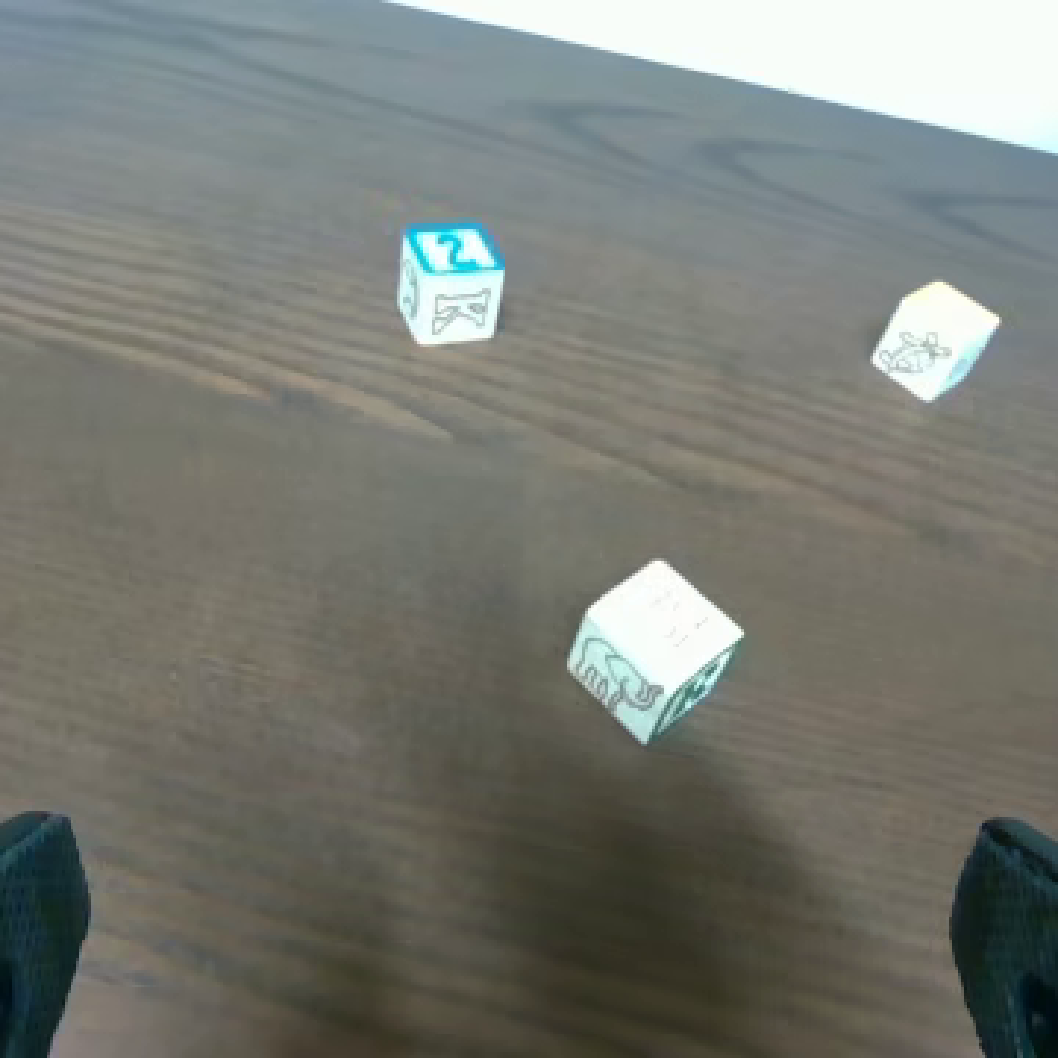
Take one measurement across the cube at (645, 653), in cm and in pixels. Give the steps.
Actual size ≈ 3.7 cm
Opposite edges: (600, 699), (702, 597)
Size in the image = √((702 - 600)² + (699 - 597)²) = 144 px
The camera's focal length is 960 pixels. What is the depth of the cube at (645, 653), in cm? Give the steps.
Depth = focal length × actual size / size in the image = 960 × 3.7 / 144 = 24.7 cm
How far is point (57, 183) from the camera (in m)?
0.374
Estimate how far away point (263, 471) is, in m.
0.292
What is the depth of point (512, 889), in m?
0.220
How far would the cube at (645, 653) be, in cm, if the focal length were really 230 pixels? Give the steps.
Depth = focal length × actual size / size in the image = 230 × 3.7 / 144 = 5.9 cm
